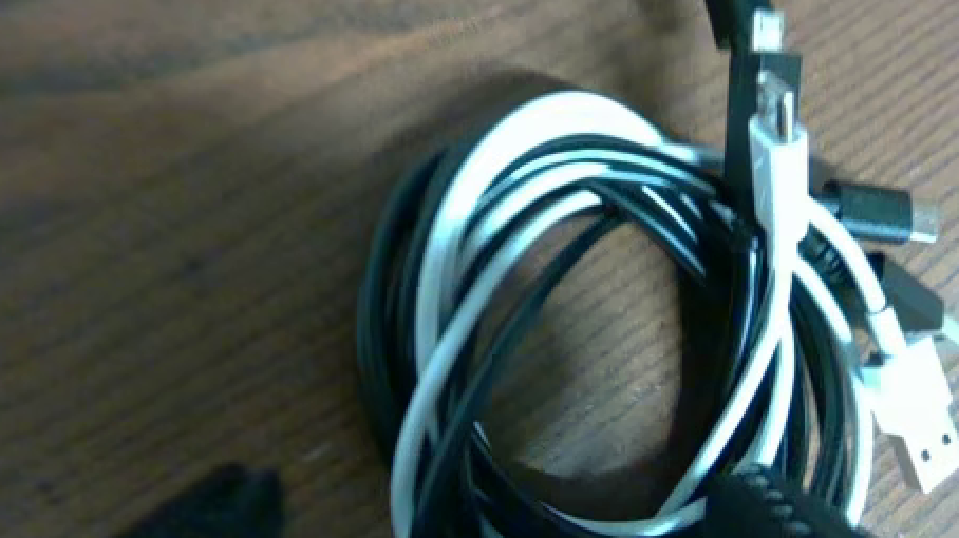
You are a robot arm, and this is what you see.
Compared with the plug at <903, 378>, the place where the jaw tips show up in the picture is lower.
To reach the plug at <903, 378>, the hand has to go right.
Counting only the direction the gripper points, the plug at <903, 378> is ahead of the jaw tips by 0.030 m.
